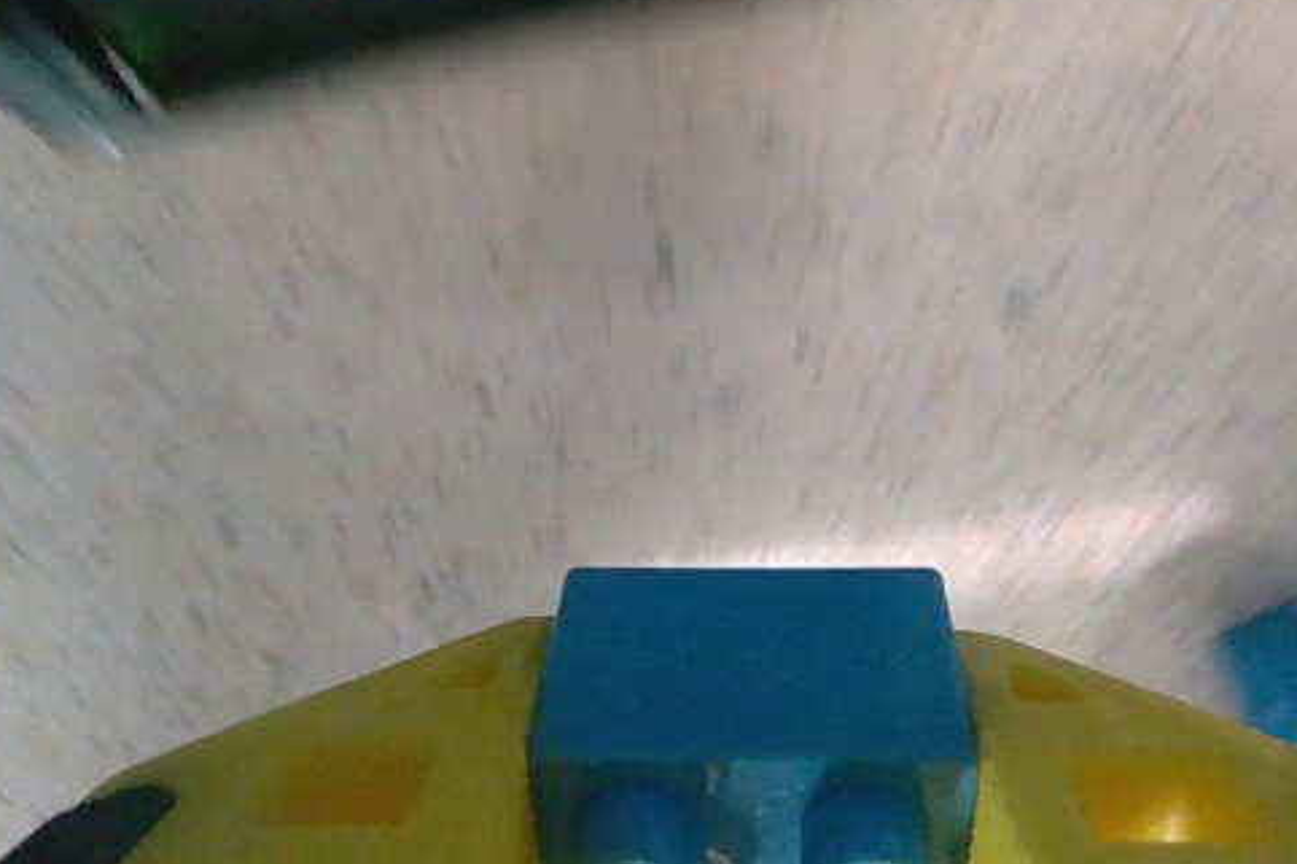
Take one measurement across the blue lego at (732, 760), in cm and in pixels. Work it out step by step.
True size: about 3.0 cm
Edge pixels: (531, 760), (975, 760)
Size in the image = 975 - 531 = 444 px
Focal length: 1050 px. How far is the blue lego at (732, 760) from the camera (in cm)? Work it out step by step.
Distance from the camera = focal length * true size / size in the image = 1050 * 3.0 / 444 = 7.1 cm
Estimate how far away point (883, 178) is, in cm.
18.2
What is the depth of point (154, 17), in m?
0.13
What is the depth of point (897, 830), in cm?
7.0
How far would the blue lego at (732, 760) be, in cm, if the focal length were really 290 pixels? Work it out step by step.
Distance from the camera = focal length * true size / size in the image = 290 * 3.0 / 444 = 2.0 cm
